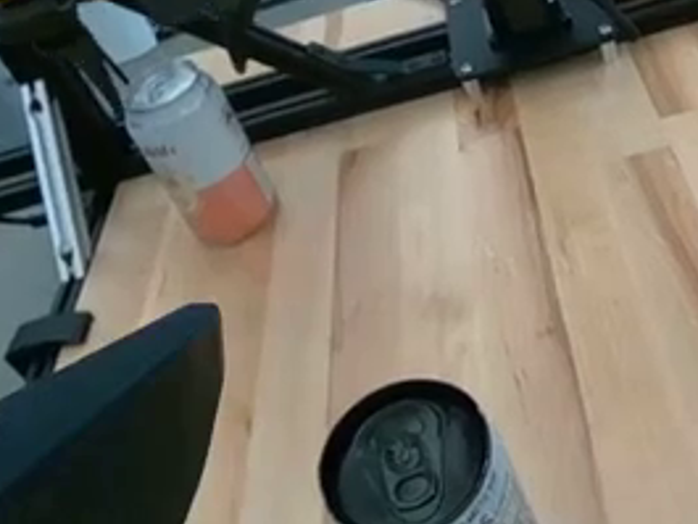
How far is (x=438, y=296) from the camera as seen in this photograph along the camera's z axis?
51.1 cm

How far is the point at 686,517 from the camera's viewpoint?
1.210 feet

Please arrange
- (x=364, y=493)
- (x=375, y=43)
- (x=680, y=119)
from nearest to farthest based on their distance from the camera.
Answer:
1. (x=364, y=493)
2. (x=680, y=119)
3. (x=375, y=43)

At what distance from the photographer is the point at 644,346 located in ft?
1.429

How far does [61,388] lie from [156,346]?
12 mm

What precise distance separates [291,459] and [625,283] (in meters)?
0.205

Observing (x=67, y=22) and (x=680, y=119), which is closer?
(x=67, y=22)

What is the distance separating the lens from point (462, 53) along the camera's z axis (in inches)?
25.19

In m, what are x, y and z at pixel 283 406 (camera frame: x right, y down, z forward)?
(-0.035, 0.080, 0.495)

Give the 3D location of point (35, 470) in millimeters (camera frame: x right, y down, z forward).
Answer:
(-24, 16, 71)

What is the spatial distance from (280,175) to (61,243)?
16.6cm

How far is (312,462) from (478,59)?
12.85 inches

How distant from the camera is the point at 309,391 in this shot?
0.496 m

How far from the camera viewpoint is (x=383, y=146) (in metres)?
0.636

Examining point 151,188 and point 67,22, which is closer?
point 67,22

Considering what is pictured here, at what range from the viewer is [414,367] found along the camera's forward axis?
48.1 cm

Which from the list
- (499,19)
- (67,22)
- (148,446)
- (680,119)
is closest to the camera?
(148,446)

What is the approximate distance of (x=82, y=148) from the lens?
0.691 metres

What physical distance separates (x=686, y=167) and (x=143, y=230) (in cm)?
39.5

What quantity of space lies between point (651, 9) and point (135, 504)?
620mm

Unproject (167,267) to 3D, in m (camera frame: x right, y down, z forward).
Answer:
(-0.125, 0.002, 0.623)

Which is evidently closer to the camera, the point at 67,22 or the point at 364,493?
the point at 364,493

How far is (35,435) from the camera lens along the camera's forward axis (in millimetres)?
75
